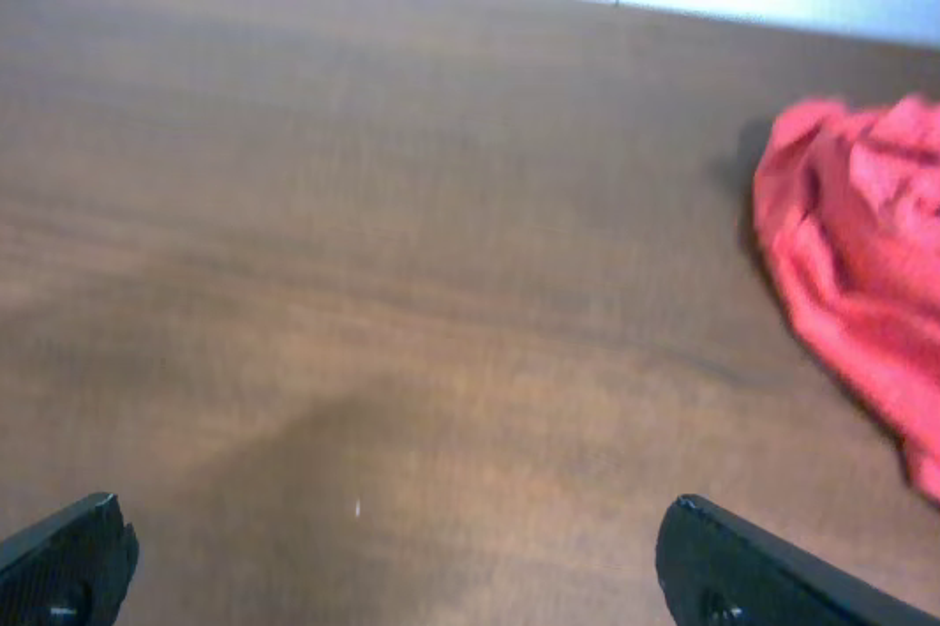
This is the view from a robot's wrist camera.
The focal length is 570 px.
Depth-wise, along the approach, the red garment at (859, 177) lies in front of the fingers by 20 centimeters.
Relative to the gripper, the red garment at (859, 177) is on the right.
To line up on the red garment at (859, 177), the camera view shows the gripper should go up.
